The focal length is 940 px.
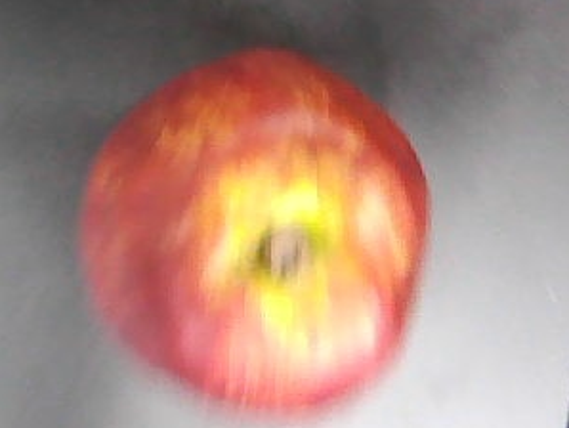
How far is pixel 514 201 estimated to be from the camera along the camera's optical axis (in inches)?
9.68

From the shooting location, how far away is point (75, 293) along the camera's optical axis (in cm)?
23.4

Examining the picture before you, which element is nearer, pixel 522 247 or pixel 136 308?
pixel 136 308

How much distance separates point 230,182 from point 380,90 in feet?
0.284

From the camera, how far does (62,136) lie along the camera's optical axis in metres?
0.230

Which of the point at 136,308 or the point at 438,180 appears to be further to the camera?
the point at 438,180

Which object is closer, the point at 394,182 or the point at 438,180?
the point at 394,182

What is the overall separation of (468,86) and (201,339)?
11.2cm

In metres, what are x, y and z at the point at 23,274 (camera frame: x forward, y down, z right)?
(0.232, 0.015, -0.064)

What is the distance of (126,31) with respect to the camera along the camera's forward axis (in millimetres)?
230

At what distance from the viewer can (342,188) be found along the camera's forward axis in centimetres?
16.2

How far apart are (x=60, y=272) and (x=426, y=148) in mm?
97

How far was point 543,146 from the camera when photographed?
0.806ft

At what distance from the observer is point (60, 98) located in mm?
229

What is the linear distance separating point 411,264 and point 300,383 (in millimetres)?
29

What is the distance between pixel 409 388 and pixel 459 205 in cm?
4.8

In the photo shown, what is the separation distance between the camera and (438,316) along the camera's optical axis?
0.806ft

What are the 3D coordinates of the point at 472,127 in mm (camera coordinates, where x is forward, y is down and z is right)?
(243, -22, 48)

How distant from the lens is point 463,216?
0.244 m

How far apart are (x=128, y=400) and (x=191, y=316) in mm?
81

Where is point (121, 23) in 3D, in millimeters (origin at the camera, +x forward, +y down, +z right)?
(230, -47, -40)
